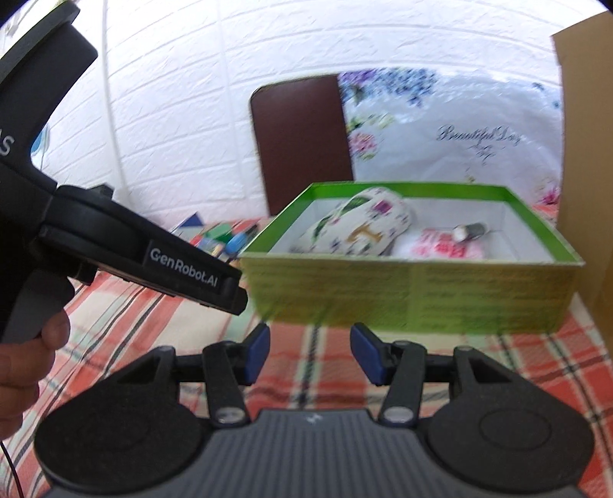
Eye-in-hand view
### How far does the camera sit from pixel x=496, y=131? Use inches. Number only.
15.3

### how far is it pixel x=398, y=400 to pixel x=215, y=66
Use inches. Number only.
23.2

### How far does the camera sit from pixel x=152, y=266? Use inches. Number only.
3.2

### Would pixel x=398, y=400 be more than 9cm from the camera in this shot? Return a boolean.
False

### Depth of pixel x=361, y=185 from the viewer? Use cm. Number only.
36.7

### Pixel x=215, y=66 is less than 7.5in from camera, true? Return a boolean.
False

